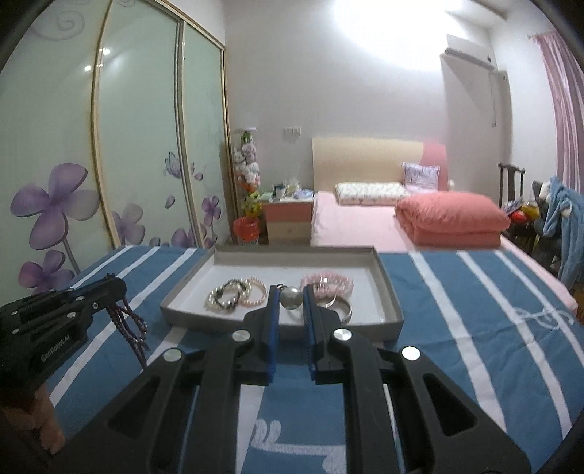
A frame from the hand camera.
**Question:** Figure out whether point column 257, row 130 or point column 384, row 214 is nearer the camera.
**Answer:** Point column 384, row 214.

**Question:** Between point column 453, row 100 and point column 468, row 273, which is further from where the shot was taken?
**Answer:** Point column 453, row 100.

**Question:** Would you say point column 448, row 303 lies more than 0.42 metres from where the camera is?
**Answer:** No.

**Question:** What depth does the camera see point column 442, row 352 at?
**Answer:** Around 0.20 metres.

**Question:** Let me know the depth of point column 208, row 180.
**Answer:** Around 1.84 metres.

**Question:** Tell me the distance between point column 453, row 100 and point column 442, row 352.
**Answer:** Around 2.75 metres.

